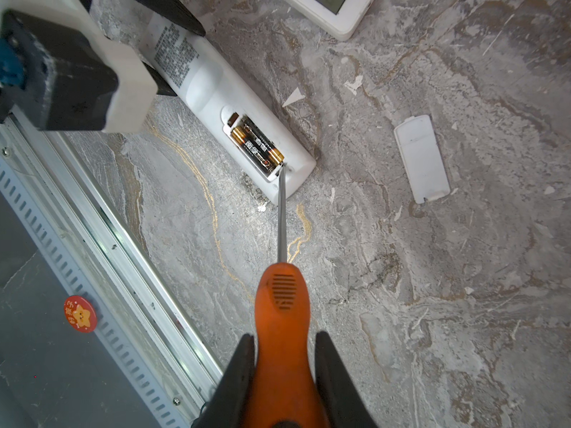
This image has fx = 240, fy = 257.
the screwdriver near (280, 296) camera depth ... 8.9 centimeters
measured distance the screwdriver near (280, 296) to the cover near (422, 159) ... 15.8 centimeters
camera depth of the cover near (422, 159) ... 18.4 centimeters
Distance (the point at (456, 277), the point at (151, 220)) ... 29.3 centimeters
